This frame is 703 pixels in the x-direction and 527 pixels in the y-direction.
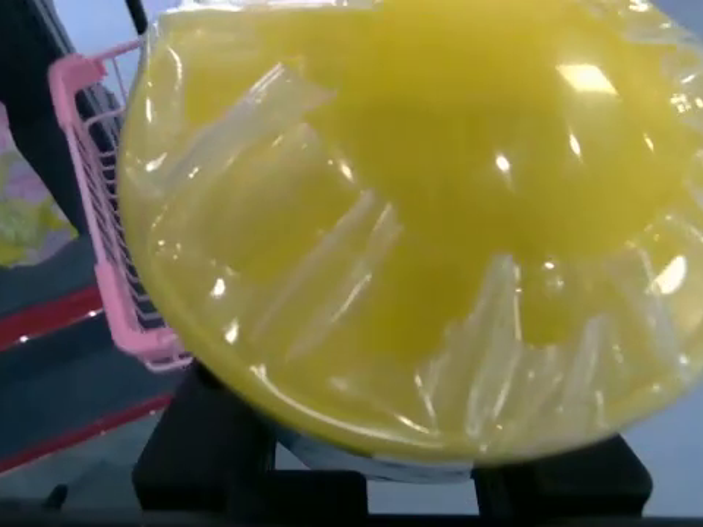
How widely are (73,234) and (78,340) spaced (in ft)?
1.401

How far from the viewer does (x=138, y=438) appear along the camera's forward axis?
96.3 cm

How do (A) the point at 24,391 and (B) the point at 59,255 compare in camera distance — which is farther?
(A) the point at 24,391

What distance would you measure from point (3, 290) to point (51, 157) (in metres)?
0.187

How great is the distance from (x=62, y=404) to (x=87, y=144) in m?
0.657

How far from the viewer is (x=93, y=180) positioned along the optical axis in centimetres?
40.9

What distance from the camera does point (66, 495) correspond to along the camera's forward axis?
913 millimetres

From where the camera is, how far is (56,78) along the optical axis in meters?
0.431

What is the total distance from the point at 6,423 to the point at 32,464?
117mm

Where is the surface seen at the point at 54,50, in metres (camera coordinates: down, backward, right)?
(-0.272, -0.595, -0.378)

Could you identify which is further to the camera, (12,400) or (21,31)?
(12,400)

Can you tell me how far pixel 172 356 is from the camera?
1.156 ft

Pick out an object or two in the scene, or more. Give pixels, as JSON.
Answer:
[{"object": "yellow lid", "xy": [443, 220]}]

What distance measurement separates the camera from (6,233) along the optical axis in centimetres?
52.1

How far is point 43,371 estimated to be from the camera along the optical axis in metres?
0.891

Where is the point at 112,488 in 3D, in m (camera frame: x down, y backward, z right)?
(0.445, -0.927, -0.473)

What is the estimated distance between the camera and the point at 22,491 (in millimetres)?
897
